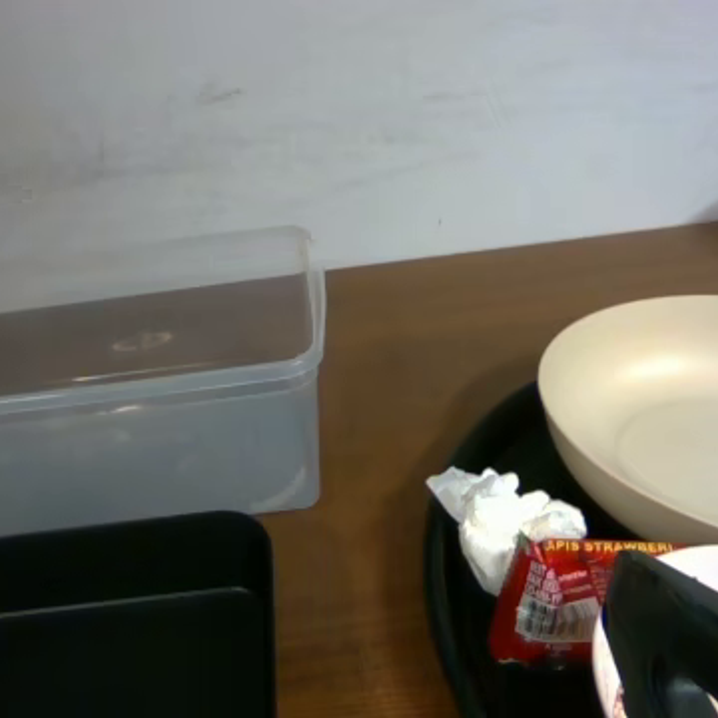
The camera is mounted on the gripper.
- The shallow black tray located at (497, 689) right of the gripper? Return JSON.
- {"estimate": true}
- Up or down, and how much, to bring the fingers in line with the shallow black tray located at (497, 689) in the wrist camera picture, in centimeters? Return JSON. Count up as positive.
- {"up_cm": -15.1}
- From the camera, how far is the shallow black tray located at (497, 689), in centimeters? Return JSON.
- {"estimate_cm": 24.8}
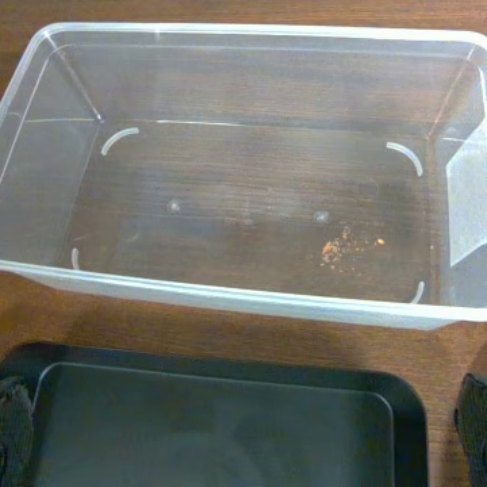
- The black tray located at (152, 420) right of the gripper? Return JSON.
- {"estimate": false}
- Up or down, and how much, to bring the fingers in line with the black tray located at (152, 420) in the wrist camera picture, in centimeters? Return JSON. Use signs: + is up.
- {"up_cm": -16.7}
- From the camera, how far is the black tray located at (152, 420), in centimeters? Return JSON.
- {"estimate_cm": 29.9}
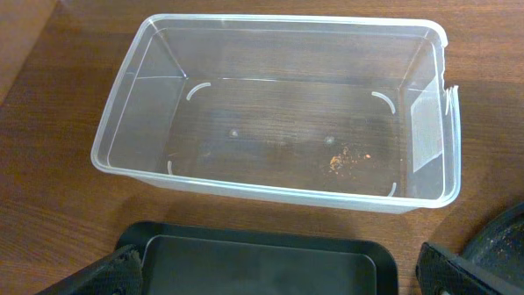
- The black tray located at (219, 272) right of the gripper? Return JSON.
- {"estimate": false}
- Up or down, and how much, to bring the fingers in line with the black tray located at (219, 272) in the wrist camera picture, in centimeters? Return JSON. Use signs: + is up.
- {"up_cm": -16.7}
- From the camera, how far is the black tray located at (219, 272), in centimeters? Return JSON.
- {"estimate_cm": 29.9}
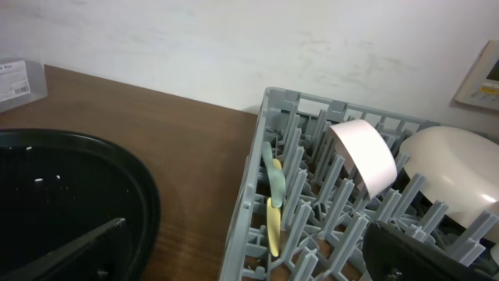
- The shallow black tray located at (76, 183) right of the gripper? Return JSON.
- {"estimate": false}
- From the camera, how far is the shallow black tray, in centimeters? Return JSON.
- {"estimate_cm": 32.9}
